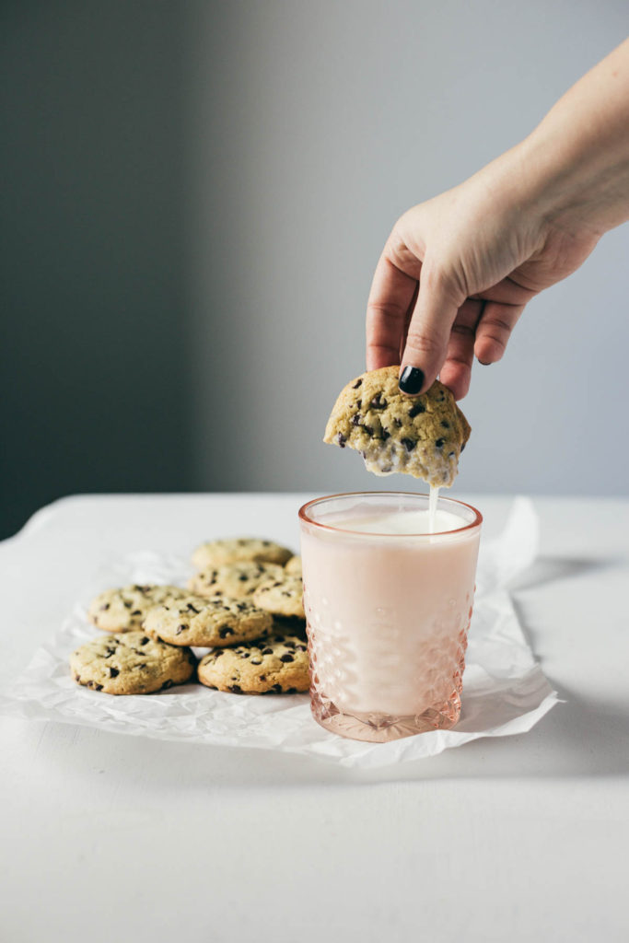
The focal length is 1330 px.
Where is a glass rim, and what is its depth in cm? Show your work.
Pixel: (385, 494)
Opposite edges: (298, 512), (481, 518)
Apparent size = √((481 - 298)² + (518 - 512)²) = 183 px
Real size ≈ 8.3 cm
Distance = focal length · real size / apparent size = 1330 · 8.3 / 183 = 60.3 cm
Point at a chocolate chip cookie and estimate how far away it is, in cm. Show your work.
Pixel: (399, 427)
Opposite edges: (337, 402), (461, 449)
Apparent size = √((461 - 337)² + (449 - 402)²) = 133 px
Real size ≈ 5.9 cm
Distance = focal length · real size / apparent size = 1330 · 5.9 / 133 = 59.0 cm
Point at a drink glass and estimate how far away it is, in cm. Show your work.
Pixel: (388, 611)
Opposite edges: (384, 740), (390, 492)
Apparent size = √((390 - 384)² + (740 - 492)²) = 248 px
Real size ≈ 11.0 cm
Distance = focal length · real size / apparent size = 1330 · 11.0 / 248 = 59.0 cm
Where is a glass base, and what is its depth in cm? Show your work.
Pixel: (384, 721)
Opposite edges: (314, 717), (458, 719)
Apparent size = √((458 - 314)² + (719 - 717)²) = 144 px
Real size ≈ 6.4 cm
Distance = focal length · real size / apparent size = 1330 · 6.4 / 144 = 59.1 cm
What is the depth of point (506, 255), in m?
0.602
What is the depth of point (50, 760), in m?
0.565
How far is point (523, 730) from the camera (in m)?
0.572
